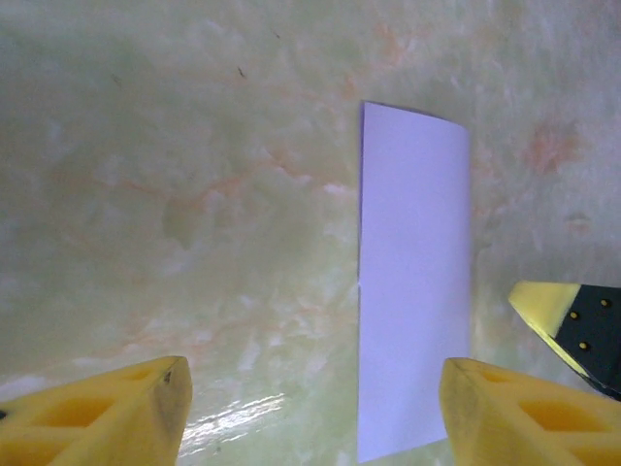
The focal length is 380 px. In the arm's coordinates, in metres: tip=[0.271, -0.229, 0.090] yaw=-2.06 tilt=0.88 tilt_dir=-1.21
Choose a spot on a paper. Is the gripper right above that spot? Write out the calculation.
Paper: pixel (414, 183)
Going straight down, the gripper lands at: (200, 320)
Error right in the image ≈ 0.136 m
Error up in the image ≈ 0.077 m
Image right, in the arm's axes = (cos(yaw), sin(yaw)) = (cos(-2.06), sin(-2.06)) = (-0.470, -0.883)
Image up, in the arm's axes = (-sin(yaw), cos(yaw)) = (0.883, -0.470)
Move = error right · image right + error up · image up = 0.136 · (-0.470, -0.883) + 0.077 · (0.883, -0.470) = (0.004, -0.156) m
New position = tip + move = (0.271, -0.229) + (0.004, -0.156) = (0.275, -0.385) m
Length of the move = √(0.004² + (-0.156)²) = 0.156 m
Lined up (within 0.02 m)? 0.156 ≥ 0.02, so no
